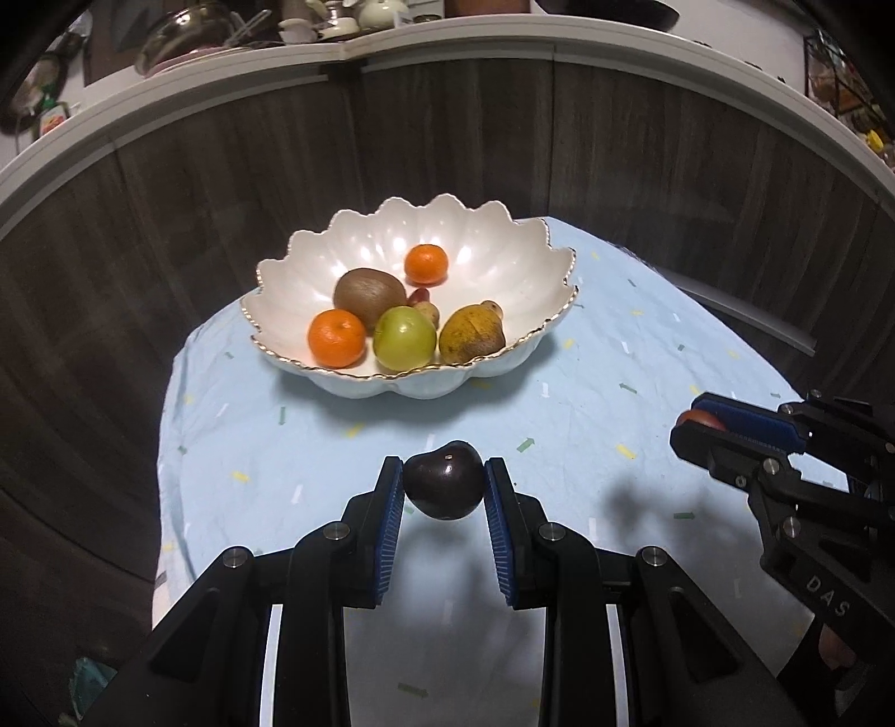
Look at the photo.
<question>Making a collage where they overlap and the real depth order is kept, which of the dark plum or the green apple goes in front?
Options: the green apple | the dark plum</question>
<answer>the dark plum</answer>
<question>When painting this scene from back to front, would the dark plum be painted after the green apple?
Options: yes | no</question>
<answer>yes</answer>
